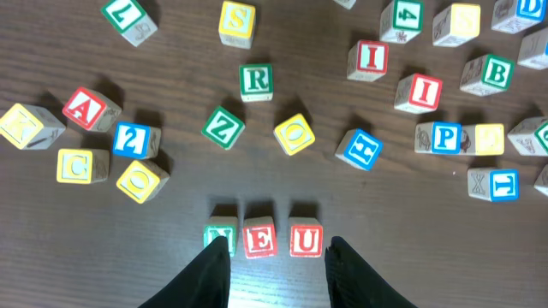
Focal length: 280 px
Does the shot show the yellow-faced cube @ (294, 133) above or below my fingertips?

Above

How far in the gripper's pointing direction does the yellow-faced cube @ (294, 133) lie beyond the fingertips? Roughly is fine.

Approx. 17 centimetres

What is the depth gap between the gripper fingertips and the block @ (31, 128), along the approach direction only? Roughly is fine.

Approx. 16 centimetres

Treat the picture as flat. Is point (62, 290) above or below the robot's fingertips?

Below

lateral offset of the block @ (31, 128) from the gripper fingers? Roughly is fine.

Left: 22 centimetres

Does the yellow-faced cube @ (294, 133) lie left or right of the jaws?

Right

